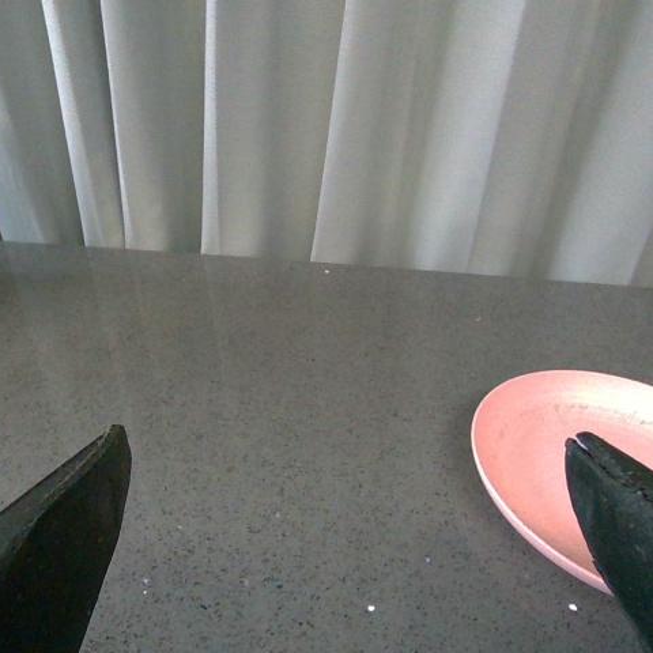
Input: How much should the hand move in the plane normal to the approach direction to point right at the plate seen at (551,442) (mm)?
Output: right: 202 mm; down: 227 mm
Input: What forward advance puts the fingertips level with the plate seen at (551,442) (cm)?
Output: 25.9 cm
